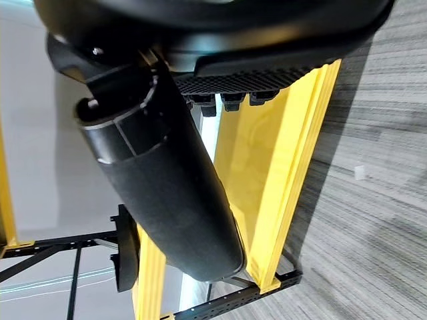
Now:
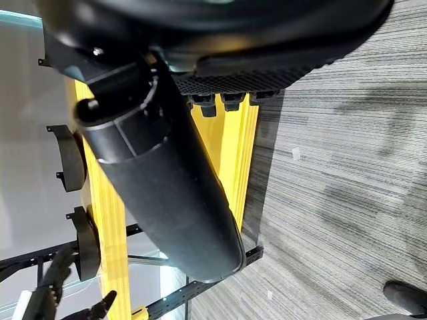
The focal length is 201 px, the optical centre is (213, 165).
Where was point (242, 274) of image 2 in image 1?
[273, 297]
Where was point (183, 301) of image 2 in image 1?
[211, 316]
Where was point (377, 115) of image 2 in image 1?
out of view
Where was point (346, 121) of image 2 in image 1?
out of view
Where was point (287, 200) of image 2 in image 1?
[341, 224]
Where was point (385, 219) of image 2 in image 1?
out of view
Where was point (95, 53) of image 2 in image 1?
on the gripper
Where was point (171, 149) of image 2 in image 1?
on the gripper
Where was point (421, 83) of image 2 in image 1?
out of view
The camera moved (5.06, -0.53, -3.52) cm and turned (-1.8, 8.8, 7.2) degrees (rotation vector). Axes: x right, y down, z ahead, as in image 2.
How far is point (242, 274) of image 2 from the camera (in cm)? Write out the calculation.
Match in image 1: (273, 297)
Lens distortion: small
With the camera's turn undone = (273, 297) rotated by (1.8, -8.8, -7.2) degrees = (254, 277)
Disparity in x = 254 − 242 = 12 px
Pixels from centre = 254 − 213 = 41 px
Depth = (focal length × move right − pixels from centre × move ahead) ÷ disparity = (201 × 5.06 − 41 × (-3.52)) ÷ 12 = (1017.06 − (-144.32)) ÷ 12 = 1161.38 ÷ 12 = 96.8 cm
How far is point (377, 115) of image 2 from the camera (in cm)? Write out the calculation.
Match in image 1: out of view, so can't triangulate
Depth ≈ 52.5 cm
